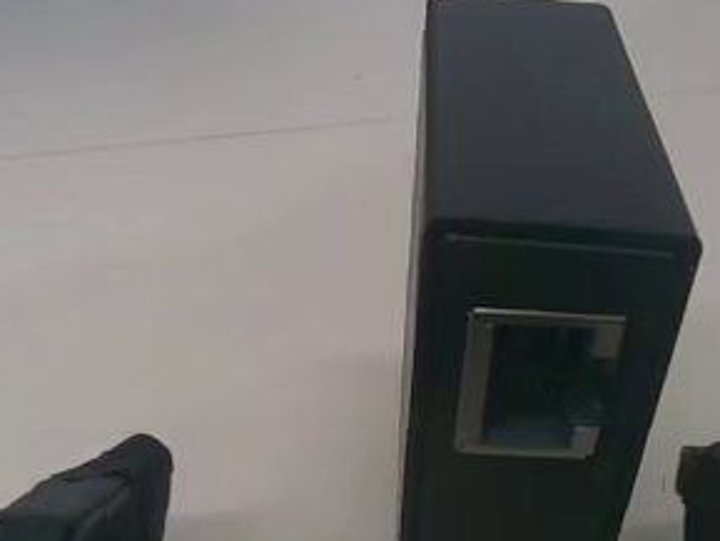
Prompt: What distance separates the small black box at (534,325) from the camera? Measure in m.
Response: 0.079

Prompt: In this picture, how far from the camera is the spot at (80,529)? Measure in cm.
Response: 7.2

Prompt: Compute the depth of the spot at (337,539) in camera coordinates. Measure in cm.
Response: 11.2

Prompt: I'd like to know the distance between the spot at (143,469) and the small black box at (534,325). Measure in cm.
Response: 4.1

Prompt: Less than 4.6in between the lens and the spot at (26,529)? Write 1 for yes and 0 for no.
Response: 1

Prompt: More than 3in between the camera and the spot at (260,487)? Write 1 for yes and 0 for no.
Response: 1

